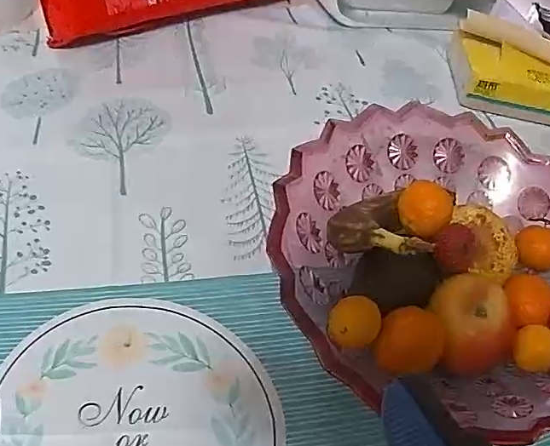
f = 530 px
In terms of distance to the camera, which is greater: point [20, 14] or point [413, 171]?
point [20, 14]
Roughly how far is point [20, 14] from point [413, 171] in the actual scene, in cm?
51.4 cm
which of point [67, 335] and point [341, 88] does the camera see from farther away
point [341, 88]
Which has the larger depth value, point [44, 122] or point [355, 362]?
point [44, 122]
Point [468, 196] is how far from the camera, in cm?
42.5 cm
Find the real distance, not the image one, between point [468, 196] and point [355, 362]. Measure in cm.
20.4 cm
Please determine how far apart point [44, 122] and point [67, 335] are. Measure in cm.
23.4 cm
